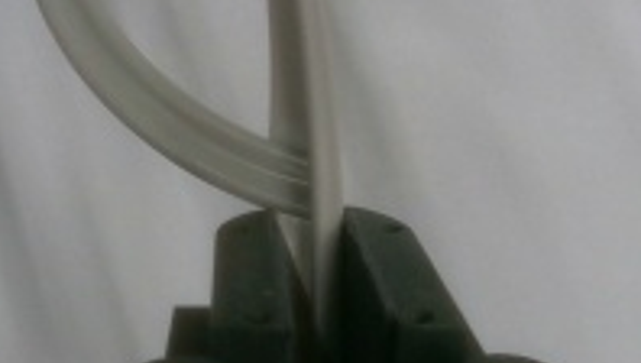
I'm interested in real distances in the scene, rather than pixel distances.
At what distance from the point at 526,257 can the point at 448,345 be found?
153 millimetres

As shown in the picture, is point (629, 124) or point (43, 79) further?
point (629, 124)

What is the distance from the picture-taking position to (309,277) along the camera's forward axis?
0.295 feet

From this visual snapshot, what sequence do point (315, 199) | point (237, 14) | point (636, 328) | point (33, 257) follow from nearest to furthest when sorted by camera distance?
point (315, 199), point (33, 257), point (237, 14), point (636, 328)

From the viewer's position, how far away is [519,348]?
207 mm

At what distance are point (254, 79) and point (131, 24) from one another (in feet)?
0.117

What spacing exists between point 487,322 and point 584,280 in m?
0.038

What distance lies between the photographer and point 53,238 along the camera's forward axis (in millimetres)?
163

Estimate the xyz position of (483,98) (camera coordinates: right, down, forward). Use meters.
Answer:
(0.049, -0.025, 0.223)

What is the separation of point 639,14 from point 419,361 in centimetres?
22.4

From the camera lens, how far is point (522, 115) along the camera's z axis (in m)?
0.227

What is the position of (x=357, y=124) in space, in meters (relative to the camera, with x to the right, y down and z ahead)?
(0.010, -0.016, 0.203)

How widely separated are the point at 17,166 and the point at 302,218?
100mm

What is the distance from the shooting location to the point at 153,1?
0.187 meters

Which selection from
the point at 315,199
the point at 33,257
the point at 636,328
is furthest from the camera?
the point at 636,328

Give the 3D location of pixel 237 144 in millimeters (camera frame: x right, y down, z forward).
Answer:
(-12, -5, 96)

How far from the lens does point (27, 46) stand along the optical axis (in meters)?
0.171

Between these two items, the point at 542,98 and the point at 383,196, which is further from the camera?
the point at 542,98

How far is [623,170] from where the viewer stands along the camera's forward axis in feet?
0.781

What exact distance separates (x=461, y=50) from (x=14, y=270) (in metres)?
0.145

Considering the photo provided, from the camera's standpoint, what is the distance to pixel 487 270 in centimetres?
20.9

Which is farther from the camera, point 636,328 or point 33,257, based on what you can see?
point 636,328

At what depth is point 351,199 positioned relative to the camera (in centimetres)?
19.6
